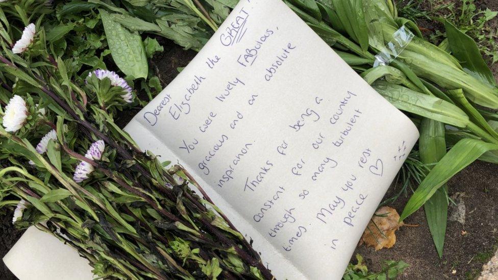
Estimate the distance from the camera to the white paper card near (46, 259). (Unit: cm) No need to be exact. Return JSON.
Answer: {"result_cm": 50}
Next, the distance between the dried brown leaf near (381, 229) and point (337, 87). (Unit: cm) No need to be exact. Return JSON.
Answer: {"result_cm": 13}
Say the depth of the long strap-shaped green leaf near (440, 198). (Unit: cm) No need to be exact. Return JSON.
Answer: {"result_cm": 52}
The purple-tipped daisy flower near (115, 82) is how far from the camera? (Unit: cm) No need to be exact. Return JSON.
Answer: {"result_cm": 46}
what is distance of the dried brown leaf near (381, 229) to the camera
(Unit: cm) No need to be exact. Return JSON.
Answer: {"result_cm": 53}
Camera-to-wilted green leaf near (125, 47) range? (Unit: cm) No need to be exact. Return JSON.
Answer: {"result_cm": 52}
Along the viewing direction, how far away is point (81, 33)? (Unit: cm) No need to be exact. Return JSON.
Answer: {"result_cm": 52}
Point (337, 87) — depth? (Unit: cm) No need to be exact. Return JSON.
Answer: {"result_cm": 50}
